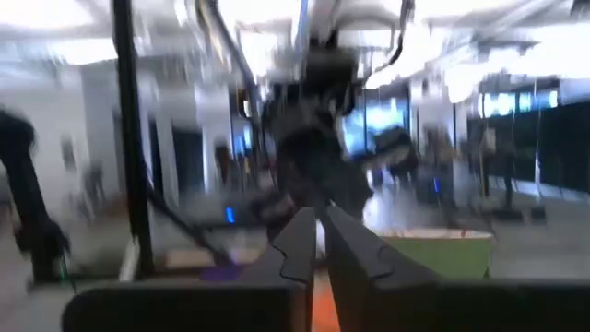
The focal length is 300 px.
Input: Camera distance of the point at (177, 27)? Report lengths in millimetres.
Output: It's roughly 3337 millimetres from the lens.
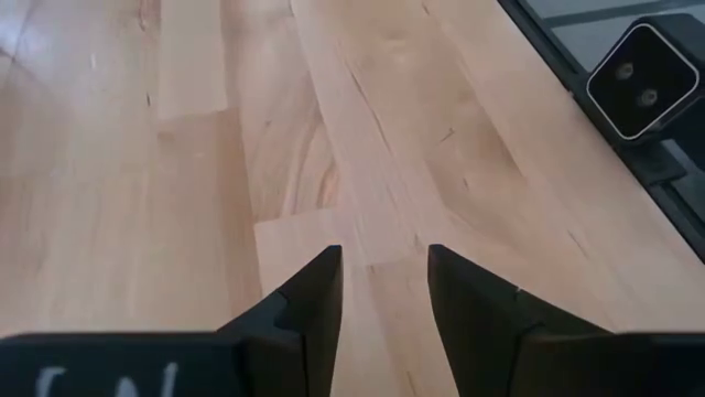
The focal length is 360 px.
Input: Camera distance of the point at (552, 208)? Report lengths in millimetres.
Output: It's roughly 174 millimetres from the lens.
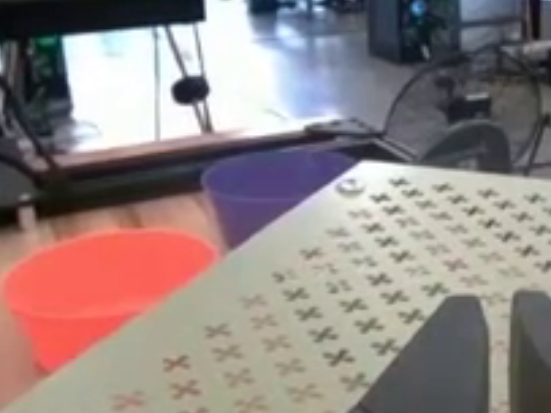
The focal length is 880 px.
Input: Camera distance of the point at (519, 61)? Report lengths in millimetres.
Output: It's roughly 3591 millimetres from the lens.
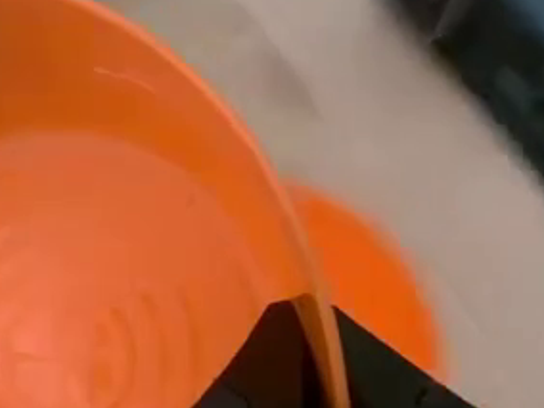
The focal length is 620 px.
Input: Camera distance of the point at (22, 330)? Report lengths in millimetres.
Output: It's roughly 127 millimetres from the lens.
